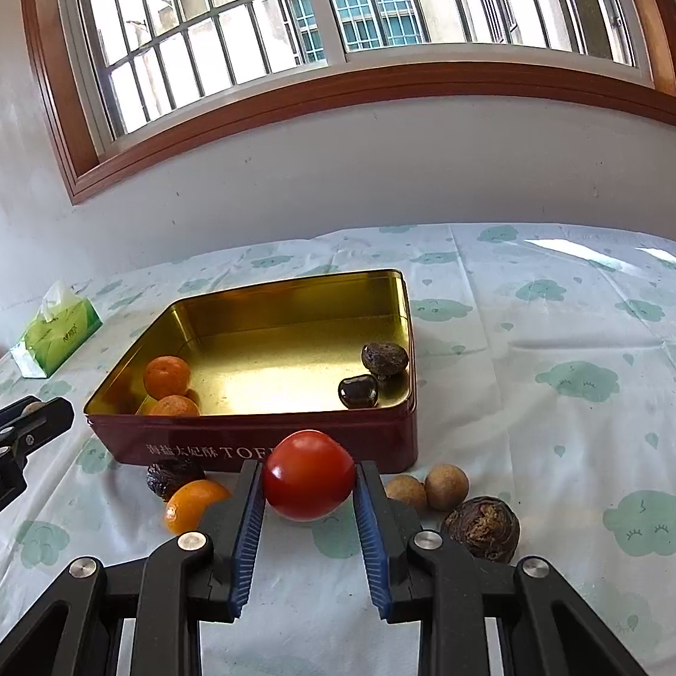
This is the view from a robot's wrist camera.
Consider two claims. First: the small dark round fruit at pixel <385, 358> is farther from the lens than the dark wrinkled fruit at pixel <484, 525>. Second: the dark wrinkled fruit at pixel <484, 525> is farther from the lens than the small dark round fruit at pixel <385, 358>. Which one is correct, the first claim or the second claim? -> the first claim
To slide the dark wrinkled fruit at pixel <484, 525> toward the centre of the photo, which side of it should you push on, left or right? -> right
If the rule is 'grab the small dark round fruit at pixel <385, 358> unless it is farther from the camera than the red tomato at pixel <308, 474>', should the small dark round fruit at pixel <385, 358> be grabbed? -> no
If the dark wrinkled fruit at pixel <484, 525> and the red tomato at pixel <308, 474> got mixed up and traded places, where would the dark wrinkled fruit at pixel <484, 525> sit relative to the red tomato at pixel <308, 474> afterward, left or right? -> left
